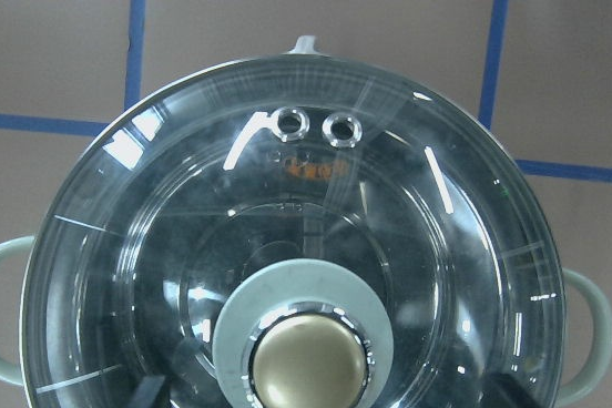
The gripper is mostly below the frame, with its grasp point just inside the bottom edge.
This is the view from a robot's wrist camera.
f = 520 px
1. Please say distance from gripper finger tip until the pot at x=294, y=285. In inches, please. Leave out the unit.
1.6
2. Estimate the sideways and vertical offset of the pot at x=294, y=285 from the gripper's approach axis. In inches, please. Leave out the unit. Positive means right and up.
(-0.4, 1.0)
